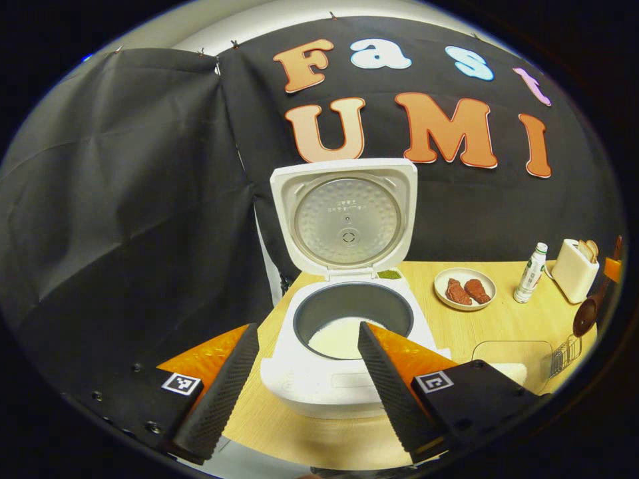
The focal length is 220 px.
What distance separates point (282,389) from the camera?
It's about 17.5 centimeters away.
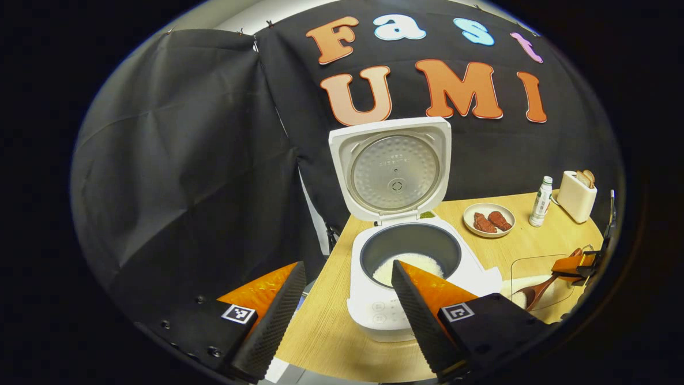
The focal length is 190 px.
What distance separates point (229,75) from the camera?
It's about 53.8 centimeters away.
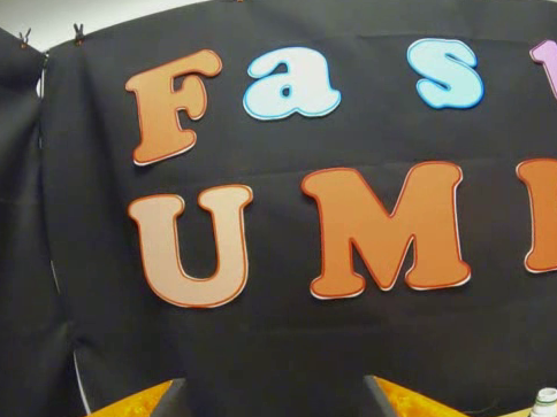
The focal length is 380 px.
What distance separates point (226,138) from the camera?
It's about 85.7 centimeters away.
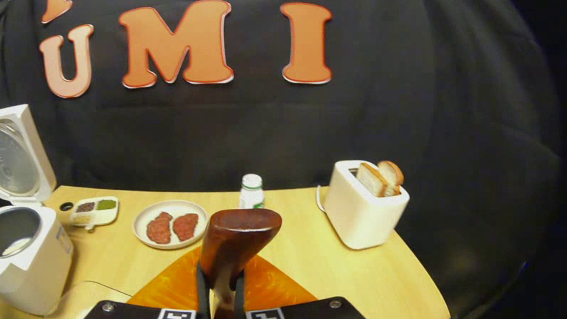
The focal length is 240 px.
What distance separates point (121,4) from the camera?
It's about 44.8 centimeters away.
